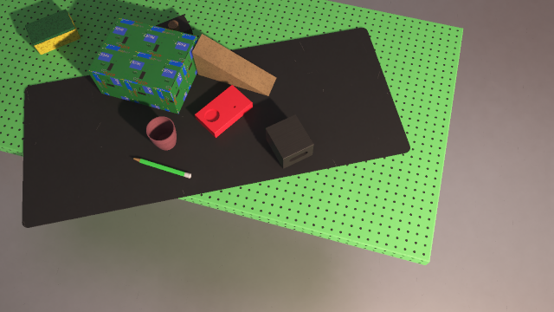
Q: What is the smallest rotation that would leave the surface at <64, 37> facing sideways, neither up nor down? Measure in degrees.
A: 1 degree
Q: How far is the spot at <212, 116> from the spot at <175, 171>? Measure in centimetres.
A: 12.4 centimeters
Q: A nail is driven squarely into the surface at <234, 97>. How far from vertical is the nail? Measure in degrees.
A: 0 degrees
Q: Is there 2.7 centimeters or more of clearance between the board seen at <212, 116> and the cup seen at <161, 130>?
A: yes
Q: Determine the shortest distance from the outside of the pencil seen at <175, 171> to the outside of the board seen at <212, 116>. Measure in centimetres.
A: 8.3 centimeters
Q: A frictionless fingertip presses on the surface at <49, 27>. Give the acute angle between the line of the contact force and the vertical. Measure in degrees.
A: 0 degrees
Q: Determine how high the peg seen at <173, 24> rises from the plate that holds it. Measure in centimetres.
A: 1.2 centimeters
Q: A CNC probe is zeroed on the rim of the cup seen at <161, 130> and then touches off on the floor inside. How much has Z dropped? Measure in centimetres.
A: 4.8 centimeters
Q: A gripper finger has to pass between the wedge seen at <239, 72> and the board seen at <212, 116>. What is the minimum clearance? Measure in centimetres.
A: 0.9 centimeters
